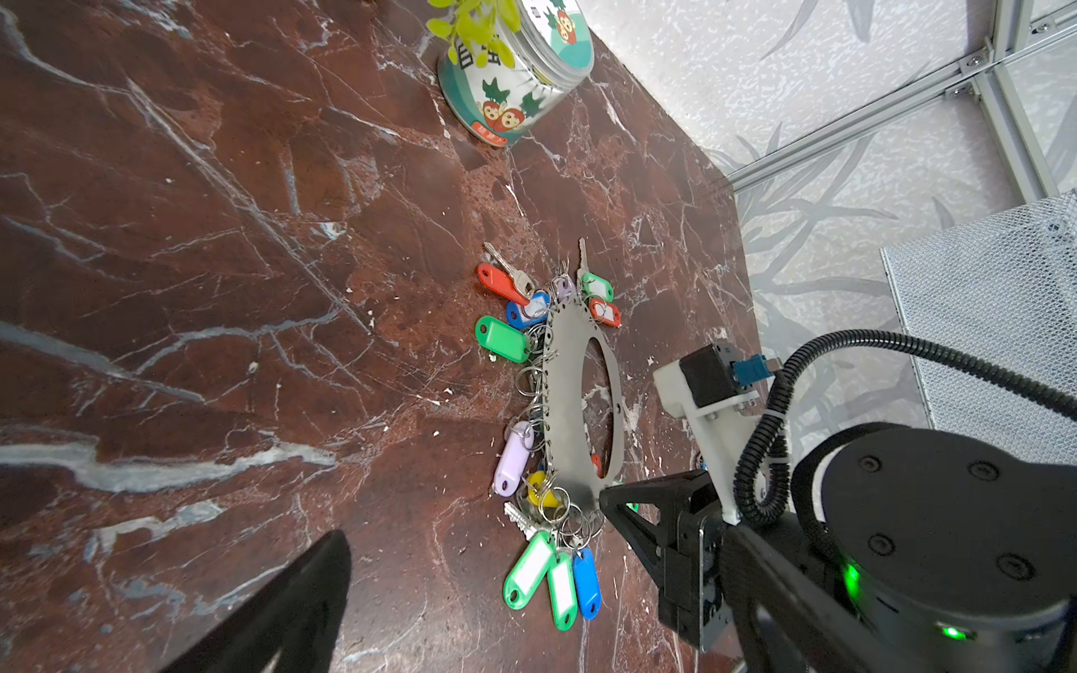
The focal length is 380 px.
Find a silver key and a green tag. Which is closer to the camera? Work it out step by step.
Silver key: pixel (521, 281), depth ≈ 30.0 cm
Green tag: pixel (495, 335), depth ≈ 27.1 cm
Compare the depths: 27.1 < 30.0
Answer: green tag
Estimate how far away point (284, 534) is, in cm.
17.1
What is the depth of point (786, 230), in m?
0.763
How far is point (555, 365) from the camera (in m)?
0.298
